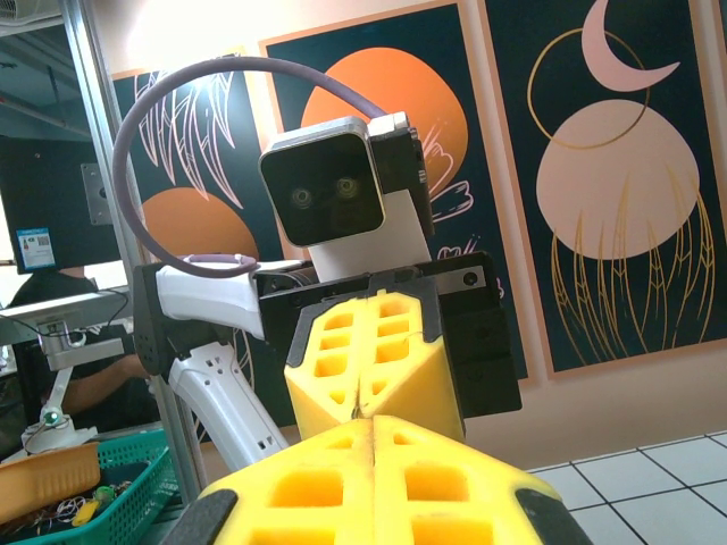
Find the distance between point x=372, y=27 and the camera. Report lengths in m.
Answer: 0.692 meters
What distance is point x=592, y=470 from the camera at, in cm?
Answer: 62.9 centimeters
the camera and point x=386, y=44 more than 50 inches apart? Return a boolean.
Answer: false
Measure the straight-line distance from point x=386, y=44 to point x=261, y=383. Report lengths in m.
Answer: 0.571 meters
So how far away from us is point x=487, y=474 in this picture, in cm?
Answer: 6.7 centimeters
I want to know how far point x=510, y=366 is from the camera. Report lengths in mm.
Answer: 185 millimeters
